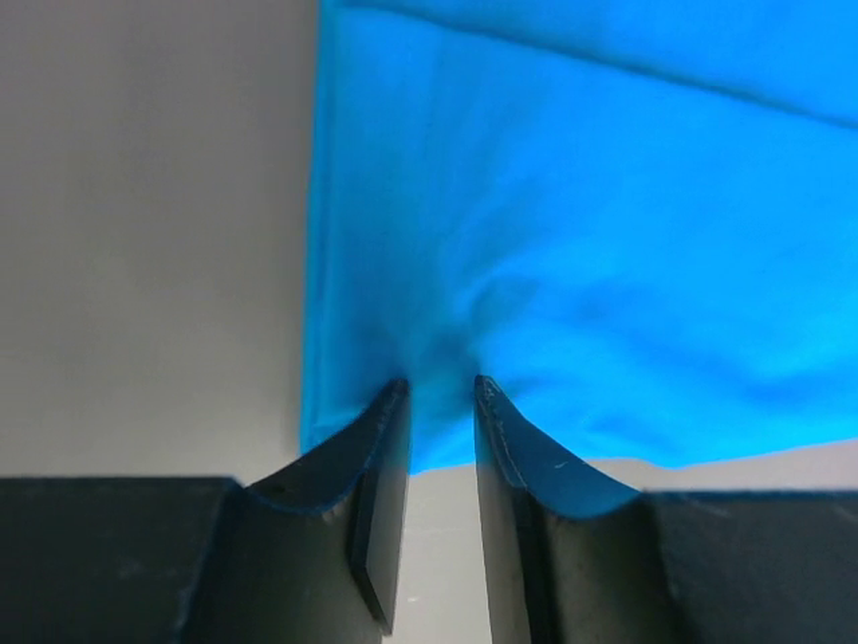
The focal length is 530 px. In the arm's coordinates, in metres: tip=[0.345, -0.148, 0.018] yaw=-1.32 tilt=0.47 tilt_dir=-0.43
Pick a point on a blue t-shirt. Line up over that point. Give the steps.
Blue t-shirt: pixel (602, 203)
Where the gripper would land: (437, 386)
Offset right in the image ~ 0.043 m
Offset up in the image ~ 0.051 m
Image right, in the arm's axes = (cos(yaw), sin(yaw)) = (cos(-1.32), sin(-1.32)) = (0.248, -0.969)
Image up, in the arm's axes = (-sin(yaw), cos(yaw)) = (0.969, 0.248)
Move = offset right * image right + offset up * image up = 0.043 * (0.248, -0.969) + 0.051 * (0.969, 0.248) = (0.060, -0.029) m
Goal = tip + move = (0.345, -0.148) + (0.060, -0.029) = (0.405, -0.177) m
Length of the move = sqrt(0.060**2 + (-0.029)**2) = 0.067 m
Lined up already (within 0.02 m)? 0.067 >= 0.02, so no
